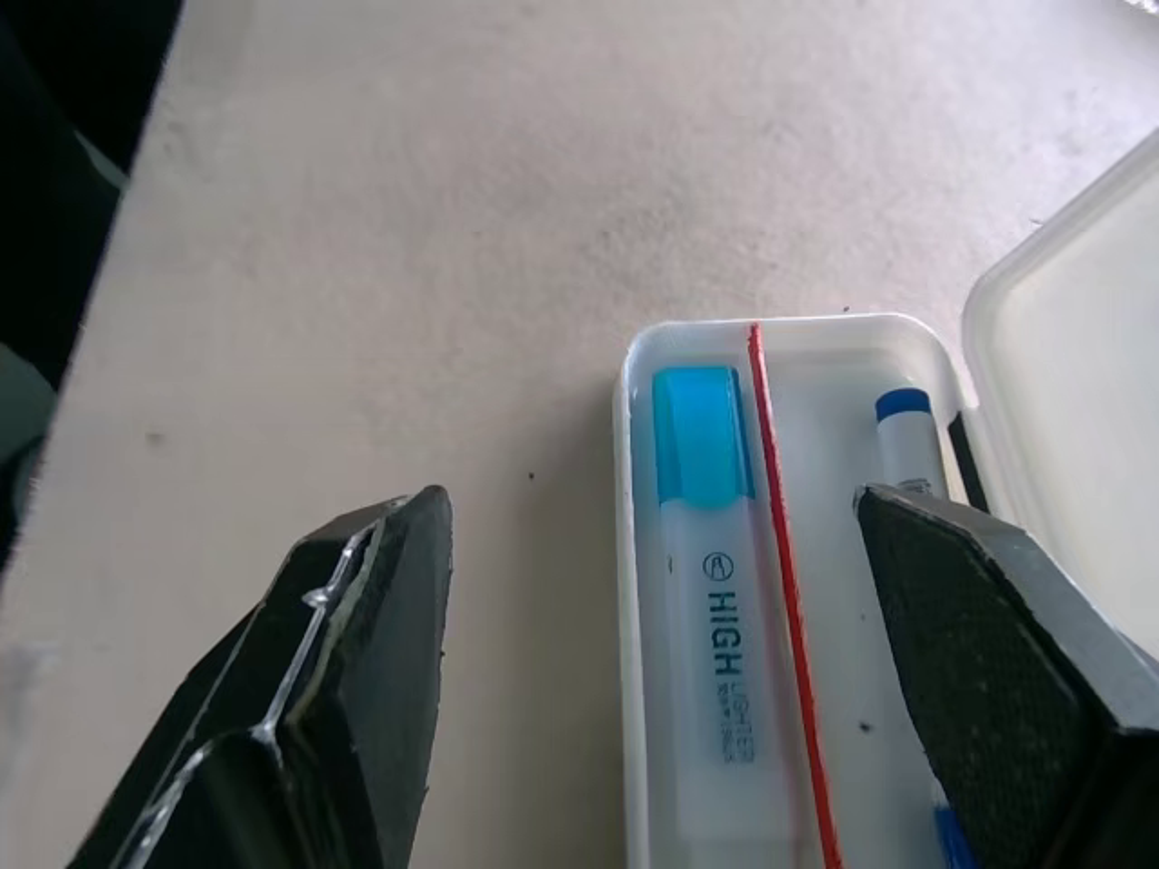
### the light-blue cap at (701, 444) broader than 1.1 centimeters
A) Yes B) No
A

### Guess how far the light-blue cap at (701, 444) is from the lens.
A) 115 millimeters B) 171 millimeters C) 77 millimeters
B

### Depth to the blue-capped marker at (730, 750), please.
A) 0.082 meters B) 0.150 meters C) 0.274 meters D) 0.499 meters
B

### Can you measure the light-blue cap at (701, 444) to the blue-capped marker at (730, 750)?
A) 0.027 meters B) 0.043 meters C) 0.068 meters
C

